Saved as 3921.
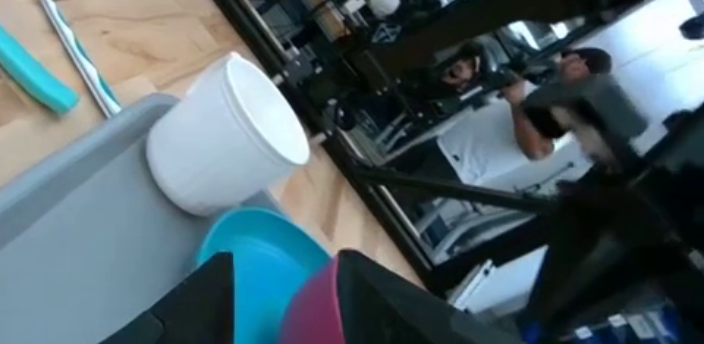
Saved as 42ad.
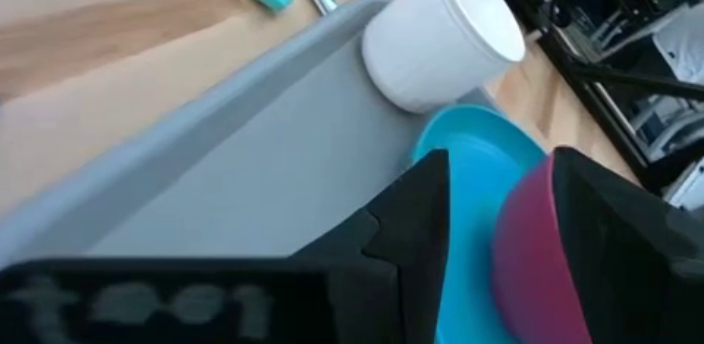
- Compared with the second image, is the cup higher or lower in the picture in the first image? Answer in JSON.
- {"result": "lower"}
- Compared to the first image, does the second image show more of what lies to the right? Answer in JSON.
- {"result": "no"}
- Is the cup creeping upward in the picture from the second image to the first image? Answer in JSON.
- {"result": "no"}
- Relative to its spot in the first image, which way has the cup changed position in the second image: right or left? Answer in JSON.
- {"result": "right"}
